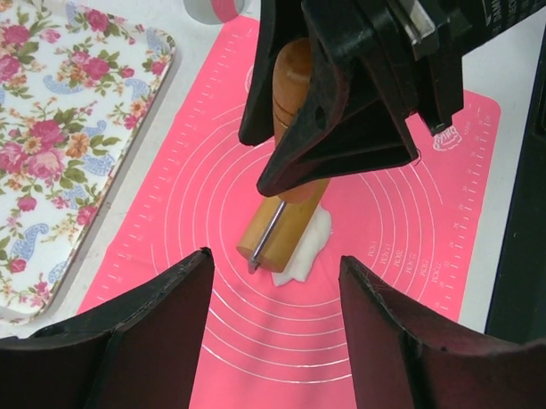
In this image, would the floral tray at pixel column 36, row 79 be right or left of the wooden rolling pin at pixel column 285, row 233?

left

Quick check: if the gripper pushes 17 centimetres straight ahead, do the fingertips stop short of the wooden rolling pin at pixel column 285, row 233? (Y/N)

N.

